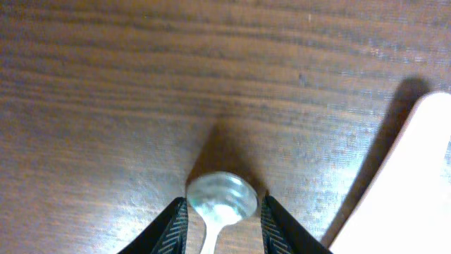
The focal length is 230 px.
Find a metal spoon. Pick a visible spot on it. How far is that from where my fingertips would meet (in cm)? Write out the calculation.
Where the fingertips would meet: at (223, 208), depth ≈ 9.5 cm
Metal spoon: at (221, 196), depth ≈ 9.6 cm
Forward = object depth − fingertip depth = 9.6 − 9.5 = 0.1 cm
Right of the fingertips ≈ -0.1 cm
Down from the fingertips ≈ -0.5 cm
Straight-line distance = √(forward² + right² + down²) = √(0.1² + (-0.1)² + (-0.5)²) = 0.5 cm
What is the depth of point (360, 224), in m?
0.094
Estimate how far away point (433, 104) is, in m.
0.078
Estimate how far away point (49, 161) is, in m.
0.099
